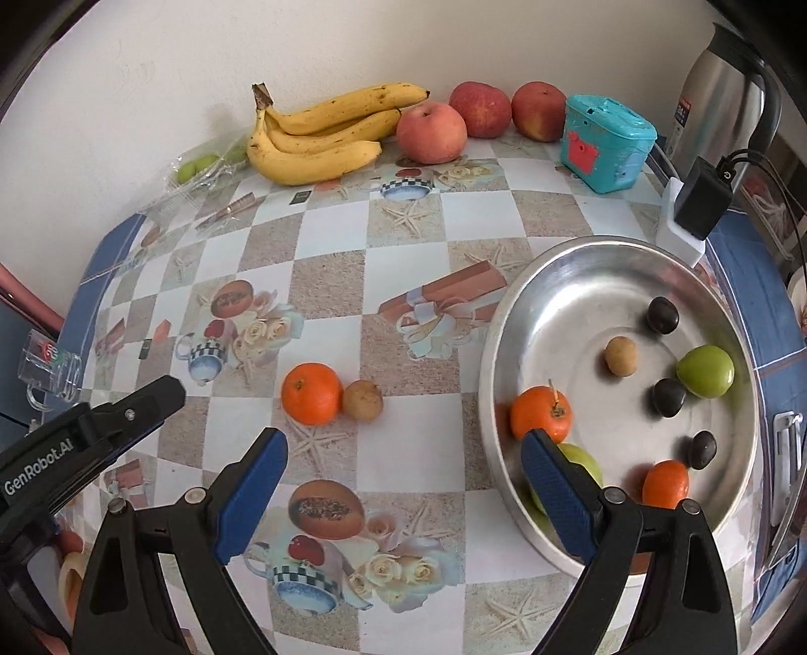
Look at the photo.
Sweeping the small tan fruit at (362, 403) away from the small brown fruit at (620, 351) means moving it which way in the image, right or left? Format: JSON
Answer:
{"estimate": "left"}
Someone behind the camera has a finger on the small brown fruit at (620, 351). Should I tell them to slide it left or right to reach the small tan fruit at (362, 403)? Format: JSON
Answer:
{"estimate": "left"}
